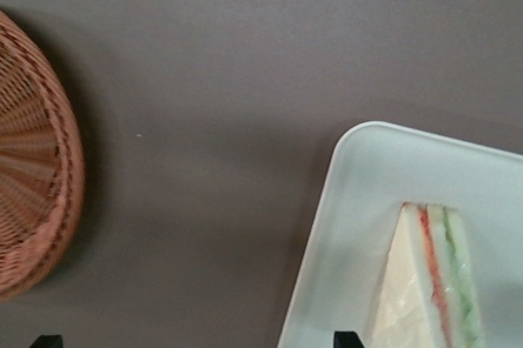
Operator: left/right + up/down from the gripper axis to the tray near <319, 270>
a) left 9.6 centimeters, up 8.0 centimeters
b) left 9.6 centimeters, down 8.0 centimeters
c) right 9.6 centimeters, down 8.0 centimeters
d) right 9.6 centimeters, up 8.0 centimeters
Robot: c
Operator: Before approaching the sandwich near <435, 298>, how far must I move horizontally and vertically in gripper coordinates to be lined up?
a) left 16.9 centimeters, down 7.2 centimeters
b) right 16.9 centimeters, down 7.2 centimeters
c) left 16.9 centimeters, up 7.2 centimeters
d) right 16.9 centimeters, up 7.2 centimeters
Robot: b
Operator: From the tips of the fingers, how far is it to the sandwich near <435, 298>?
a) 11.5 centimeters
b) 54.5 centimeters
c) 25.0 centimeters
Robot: c
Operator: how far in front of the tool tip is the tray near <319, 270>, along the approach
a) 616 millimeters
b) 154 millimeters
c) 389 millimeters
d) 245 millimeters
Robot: d
